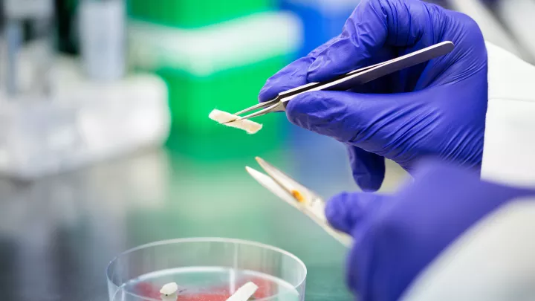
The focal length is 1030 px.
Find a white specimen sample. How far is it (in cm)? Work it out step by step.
Position in the image: (235, 124)
Edges: (209, 114), (259, 129)
Size in pixels = √((259 - 209)² + (129 - 114)²) = 52 px
Actual size ≈ 2.5 cm
Depth = focal length · actual size / size in pixels = 1030 · 2.5 / 52 = 49.5 cm
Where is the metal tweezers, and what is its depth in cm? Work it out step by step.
Position in the image: (350, 79)
Edges: (229, 121), (452, 45)
Size in pixels = √((452 - 229)² + (121 - 45)²) = 236 px
Actual size ≈ 10.8 cm
Depth = focal length · actual size / size in pixels = 1030 · 10.8 / 236 = 47.1 cm
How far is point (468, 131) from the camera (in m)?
0.493
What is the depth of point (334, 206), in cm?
39.5
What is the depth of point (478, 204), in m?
0.343
